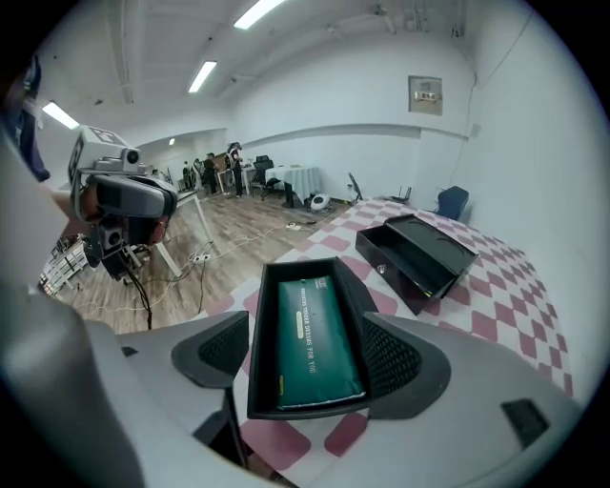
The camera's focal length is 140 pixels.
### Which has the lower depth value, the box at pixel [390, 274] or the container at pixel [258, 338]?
I'd say the container.

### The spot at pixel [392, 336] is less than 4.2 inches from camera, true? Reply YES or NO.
YES

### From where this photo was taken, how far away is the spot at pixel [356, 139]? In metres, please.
That's 2.010 metres.

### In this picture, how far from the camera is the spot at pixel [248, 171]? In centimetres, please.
Around 374.8 centimetres.

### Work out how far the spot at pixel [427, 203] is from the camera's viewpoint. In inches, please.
Somewhere near 69.4 inches.

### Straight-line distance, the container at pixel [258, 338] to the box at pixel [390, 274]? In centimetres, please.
Best guess: 27.7 centimetres.

